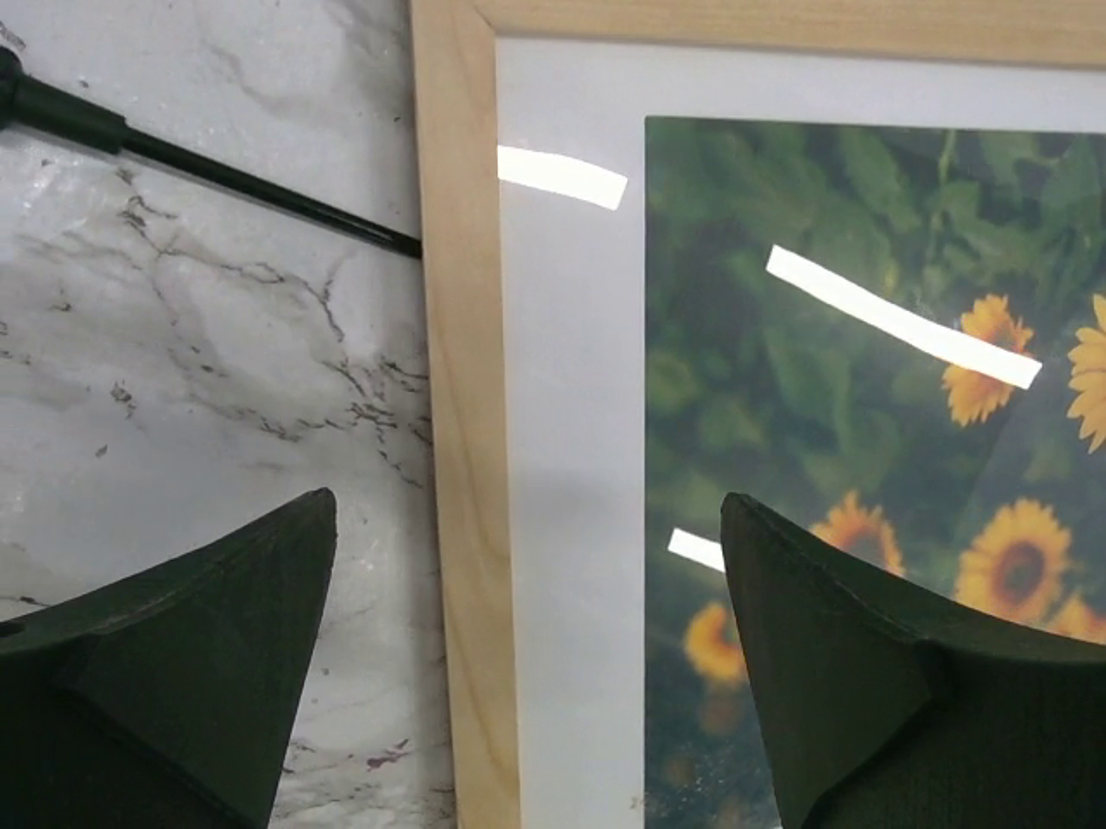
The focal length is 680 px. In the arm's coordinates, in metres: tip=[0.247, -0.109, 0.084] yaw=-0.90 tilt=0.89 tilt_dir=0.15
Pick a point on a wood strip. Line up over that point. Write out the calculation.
Wood strip: pixel (455, 38)
Going straight down, the gripper lands at: (416, 457)
Error right in the picture ≈ 0.009 m
Error up in the picture ≈ 0.119 m
Picture right, in the arm's axes = (cos(yaw), sin(yaw)) = (cos(-0.90), sin(-0.90)) = (0.622, -0.783)
Picture up, in the arm's axes = (-sin(yaw), cos(yaw)) = (0.783, 0.622)
Move = error right * picture right + error up * picture up = 0.009 * (0.622, -0.783) + 0.119 * (0.783, 0.622) = (0.099, 0.067) m
Target = tip + move = (0.247, -0.109) + (0.099, 0.067) = (0.346, -0.042) m
Distance to move = sqrt(0.099^2 + 0.067^2) = 0.120 m
Lined up already (within 0.02 m)? 0.120 >= 0.02, so no
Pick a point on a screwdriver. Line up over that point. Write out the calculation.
Screwdriver: pixel (37, 104)
Going straight down, the gripper lands at: (416, 457)
Error right in the picture ≈ -0.086 m
Error up in the picture ≈ 0.089 m
Picture right, in the arm's axes = (cos(yaw), sin(yaw)) = (cos(-0.90), sin(-0.90)) = (0.622, -0.783)
Picture up, in the arm's axes = (-sin(yaw), cos(yaw)) = (0.783, 0.622)
Move = error right * picture right + error up * picture up = -0.086 * (0.622, -0.783) + 0.089 * (0.783, 0.622) = (0.016, 0.123) m
Target = tip + move = (0.247, -0.109) + (0.016, 0.123) = (0.263, 0.014) m
Distance to move = sqrt(0.016^2 + 0.123^2) = 0.124 m
Lined up already (within 0.02 m)? 0.124 >= 0.02, so no
